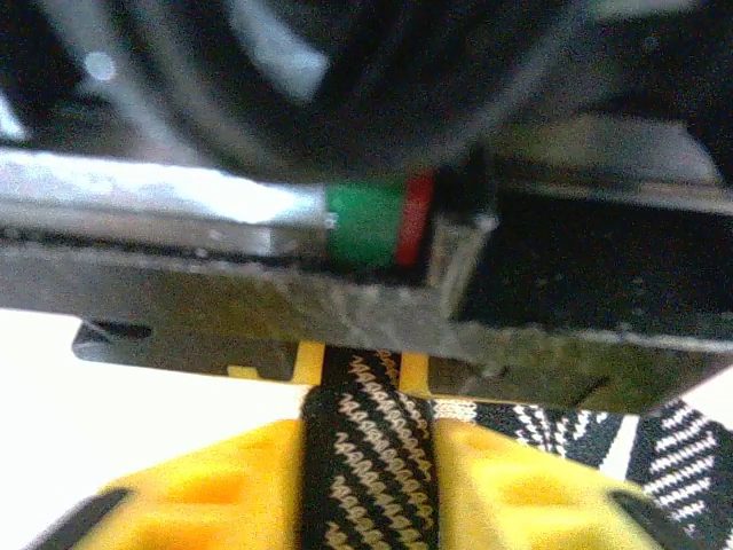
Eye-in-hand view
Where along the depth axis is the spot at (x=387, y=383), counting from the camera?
It's about 9.1 cm away.
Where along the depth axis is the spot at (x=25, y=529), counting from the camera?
It's about 9.6 cm away.
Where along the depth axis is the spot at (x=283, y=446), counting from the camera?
It's about 7.5 cm away.
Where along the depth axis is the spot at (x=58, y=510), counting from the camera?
It's about 9.8 cm away.
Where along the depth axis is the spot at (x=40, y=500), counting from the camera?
It's about 9.8 cm away.
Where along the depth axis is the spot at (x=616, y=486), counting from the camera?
It's about 6.3 cm away.
